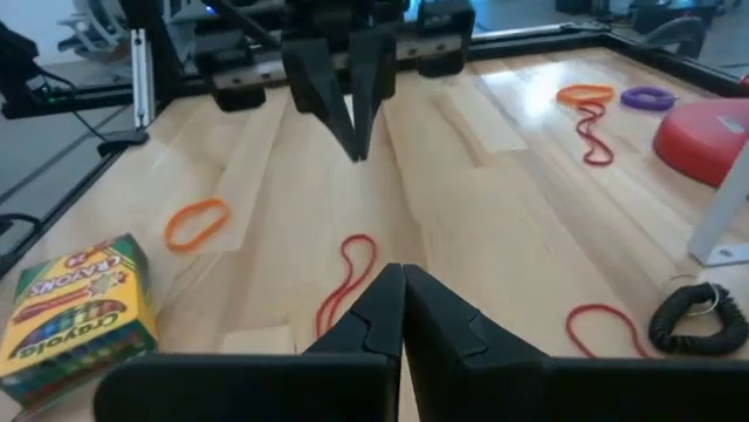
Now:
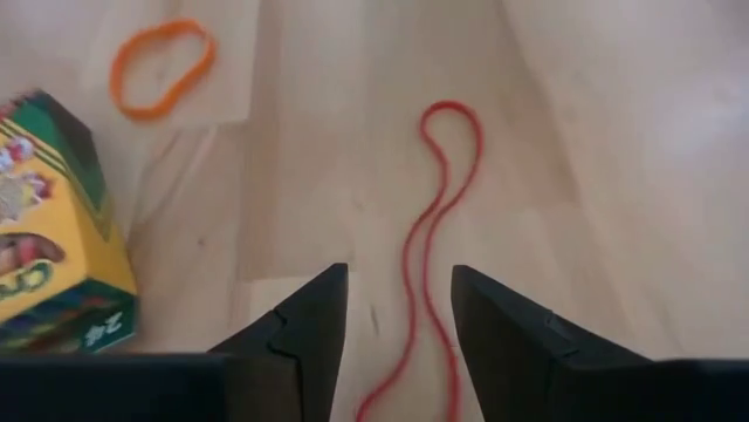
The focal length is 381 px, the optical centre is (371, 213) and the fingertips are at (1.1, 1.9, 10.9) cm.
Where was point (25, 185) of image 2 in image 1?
[112, 277]
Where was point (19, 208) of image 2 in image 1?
[106, 288]
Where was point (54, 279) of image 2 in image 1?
[118, 320]
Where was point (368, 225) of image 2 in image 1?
[301, 299]
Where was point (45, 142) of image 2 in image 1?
[127, 257]
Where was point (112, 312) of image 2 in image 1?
[141, 349]
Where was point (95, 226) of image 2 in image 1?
[143, 298]
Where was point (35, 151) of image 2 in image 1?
[121, 261]
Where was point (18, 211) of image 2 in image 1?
[105, 289]
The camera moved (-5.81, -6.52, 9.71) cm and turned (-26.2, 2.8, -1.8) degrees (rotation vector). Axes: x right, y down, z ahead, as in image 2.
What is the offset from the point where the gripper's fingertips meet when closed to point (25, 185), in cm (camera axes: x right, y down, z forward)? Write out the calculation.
Same point in image 1: (112, 277)
Lens distortion: small
Without the rotation = (112, 277) rotated by (26.2, -2.8, 1.8) degrees = (75, 89)
Disparity in y = 89 - 185 = -96 px
Pixels from centre = 89 - 213 = -124 px
Depth = (focal length * move down - pixels from centre * move ahead) / disparity = (381 * (-6.52) - (-124) * 9.71) / (-96) = (-2484.12 - (-1204.04)) / (-96) = -1280.08 / (-96) = 13.3 cm
Right of the camera ~ -12.3 cm
Down from the camera ~ -1.0 cm
From the fingertips = (right, down, depth) - fingertips = (-12.3, -1.0, 13.3) - (1.1, 1.9, 10.9) = (-13.4, -2.9, 2.4) cm
If I closed now, would that point be between the fingertips? no
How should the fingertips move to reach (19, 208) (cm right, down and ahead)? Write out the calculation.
Same point in image 1: (106, 288)
Lens distortion: small
Without the rotation = (106, 288) rotated by (26.2, -2.8, 1.8) degrees = (72, 101)
Disparity in y = 101 - 208 = -107 px
Pixels from centre = 101 - 213 = -112 px
Depth = (focal length * move down - pixels from centre * move ahead) / disparity = (381 * (-6.52) - (-112) * 9.71) / (-107) = (-2484.12 - (-1087.52)) / (-107) = -1396.6 / (-107) = 13.1 cm
Right of the camera ~ -12.3 cm
Down from the camera ~ -0.2 cm
From the fingertips = (right, down, depth) - fingertips = (-12.3, -0.2, 13.1) - (1.1, 1.9, 10.9) = (-13.4, -2.1, 2.2) cm
If I closed now, would that point be between the fingertips? no
